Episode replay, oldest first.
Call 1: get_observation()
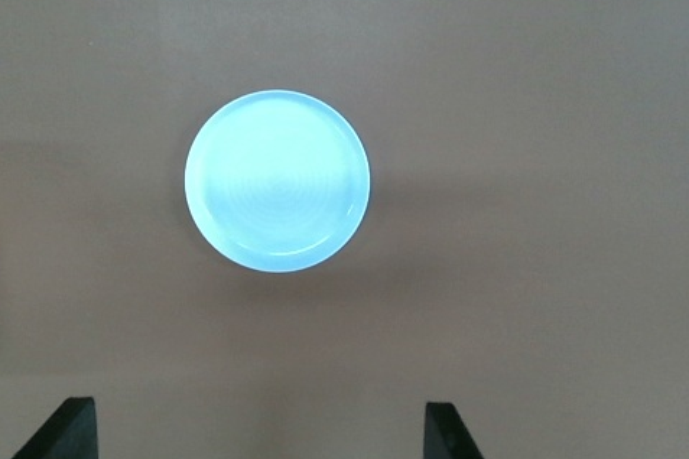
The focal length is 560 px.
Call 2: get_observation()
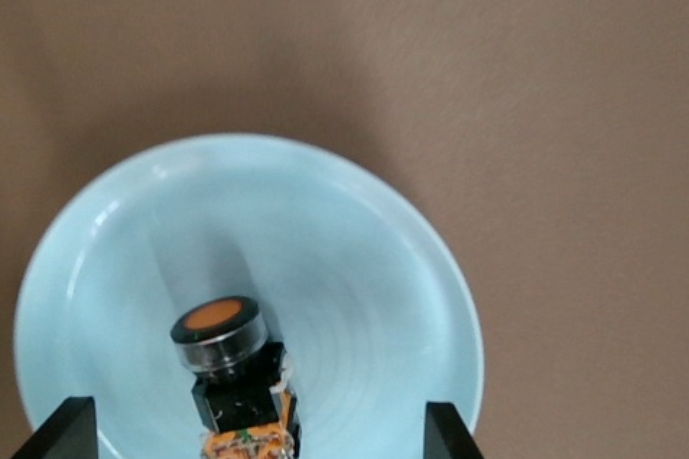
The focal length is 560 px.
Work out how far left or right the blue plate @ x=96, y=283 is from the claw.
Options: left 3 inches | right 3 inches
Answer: left 3 inches
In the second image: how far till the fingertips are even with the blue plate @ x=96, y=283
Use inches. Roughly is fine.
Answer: 3 inches
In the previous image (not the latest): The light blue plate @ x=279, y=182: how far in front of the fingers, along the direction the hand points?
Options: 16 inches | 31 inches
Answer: 16 inches
